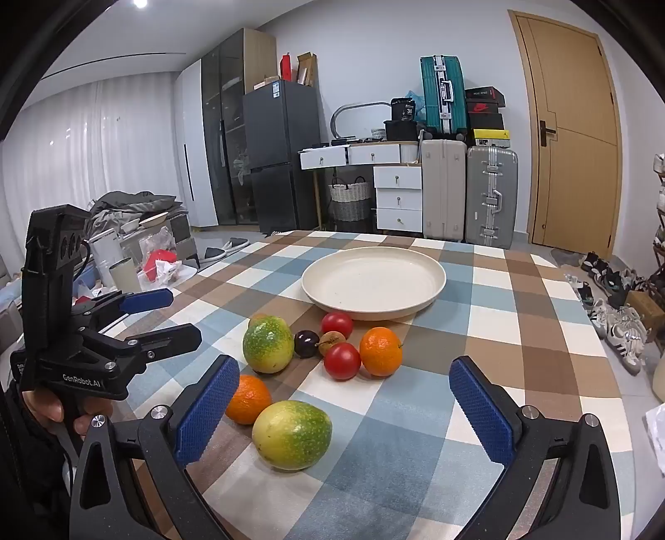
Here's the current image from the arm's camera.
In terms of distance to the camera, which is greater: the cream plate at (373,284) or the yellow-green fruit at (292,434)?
cream plate
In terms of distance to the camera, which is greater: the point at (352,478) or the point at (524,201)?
point at (524,201)
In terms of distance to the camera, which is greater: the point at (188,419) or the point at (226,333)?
point at (226,333)
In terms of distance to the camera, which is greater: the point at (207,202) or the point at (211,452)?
point at (207,202)
